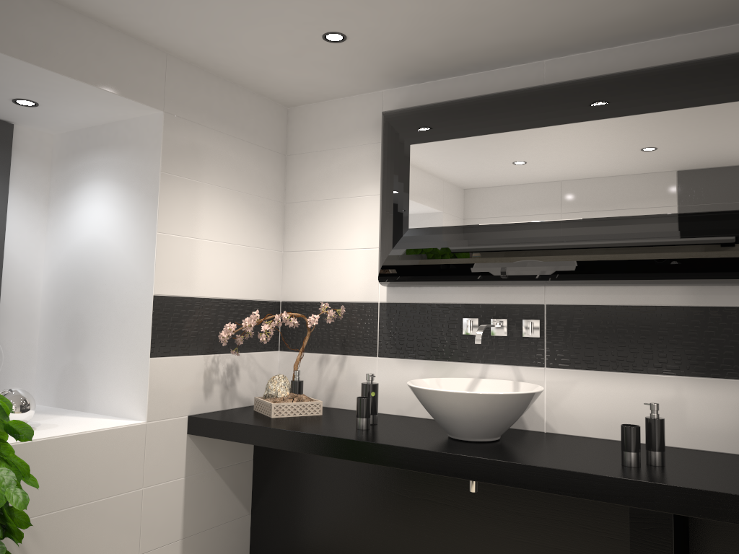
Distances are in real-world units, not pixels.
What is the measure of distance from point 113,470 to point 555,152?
2.25 meters

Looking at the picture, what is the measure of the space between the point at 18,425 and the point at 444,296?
73.2 inches

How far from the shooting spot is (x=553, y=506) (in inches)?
101

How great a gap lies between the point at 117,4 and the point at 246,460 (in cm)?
224

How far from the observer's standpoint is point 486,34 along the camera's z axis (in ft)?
8.85

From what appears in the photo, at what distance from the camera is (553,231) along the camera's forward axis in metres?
2.60

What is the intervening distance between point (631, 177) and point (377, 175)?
4.37ft

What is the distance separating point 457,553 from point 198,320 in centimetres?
158

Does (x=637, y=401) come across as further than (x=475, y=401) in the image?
Yes

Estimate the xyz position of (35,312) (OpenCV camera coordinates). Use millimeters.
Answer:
(-1703, 290, 3264)

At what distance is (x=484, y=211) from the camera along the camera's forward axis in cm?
275

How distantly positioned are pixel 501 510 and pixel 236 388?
1432 millimetres

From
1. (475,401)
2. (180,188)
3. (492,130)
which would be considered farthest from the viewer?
(180,188)

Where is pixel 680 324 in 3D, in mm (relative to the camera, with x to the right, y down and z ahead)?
(1242, 276, 2556)

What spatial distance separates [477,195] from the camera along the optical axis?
9.11 feet

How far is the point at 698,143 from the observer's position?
7.70ft

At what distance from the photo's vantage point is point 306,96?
11.5 feet

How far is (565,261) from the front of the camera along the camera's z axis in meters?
2.60

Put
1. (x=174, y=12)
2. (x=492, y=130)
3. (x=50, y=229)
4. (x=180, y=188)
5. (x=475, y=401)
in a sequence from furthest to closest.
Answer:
(x=50, y=229) → (x=180, y=188) → (x=492, y=130) → (x=174, y=12) → (x=475, y=401)

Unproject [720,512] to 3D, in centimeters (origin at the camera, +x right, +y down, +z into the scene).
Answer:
(102, 75, 186)

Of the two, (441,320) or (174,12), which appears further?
(441,320)

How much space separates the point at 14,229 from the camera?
3.18m
